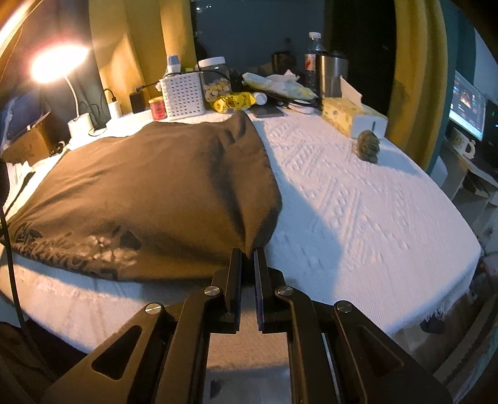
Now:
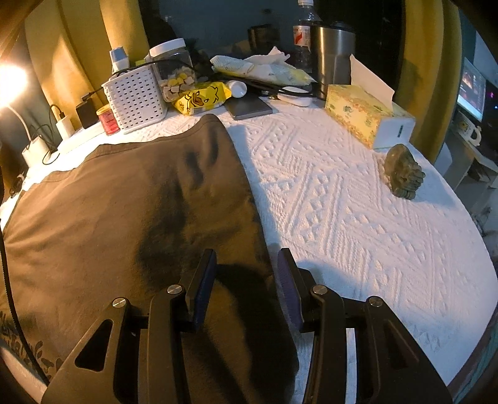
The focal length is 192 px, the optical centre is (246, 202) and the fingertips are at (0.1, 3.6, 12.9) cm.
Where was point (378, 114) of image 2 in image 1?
[353, 112]
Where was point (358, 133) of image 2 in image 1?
[341, 128]
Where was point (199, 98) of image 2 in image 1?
[232, 101]
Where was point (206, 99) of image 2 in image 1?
[237, 103]
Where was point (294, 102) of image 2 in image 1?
[300, 110]
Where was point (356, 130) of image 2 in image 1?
[340, 126]
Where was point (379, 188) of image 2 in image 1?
[349, 155]
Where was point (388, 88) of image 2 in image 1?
[360, 95]
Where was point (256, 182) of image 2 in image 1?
[268, 146]
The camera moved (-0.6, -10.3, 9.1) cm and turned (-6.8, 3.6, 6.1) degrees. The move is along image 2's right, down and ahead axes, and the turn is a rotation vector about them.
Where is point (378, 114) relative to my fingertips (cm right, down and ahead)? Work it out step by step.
Match in image 1: (353, 112)
Lens distortion: too large to triangulate
Depth: about 16.9 cm
Right of the camera: about 15.6 cm
Down from the camera: about -10.5 cm
From the fingertips = (right, down, depth) - fingertips = (15.6, -10.5, 16.9) - (0.1, 3.6, 12.9) = (15.5, -14.1, 4.0) cm
Between the fingers? no
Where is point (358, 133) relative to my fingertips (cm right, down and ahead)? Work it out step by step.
Match in image 1: (341, 128)
Lens distortion: too large to triangulate
Depth: about 21.2 cm
Right of the camera: about 14.9 cm
Down from the camera: about -9.2 cm
From the fingertips = (right, down, depth) - fingertips = (14.9, -9.2, 21.2) - (0.1, 3.6, 12.9) = (14.8, -12.8, 8.3) cm
Between the fingers? no
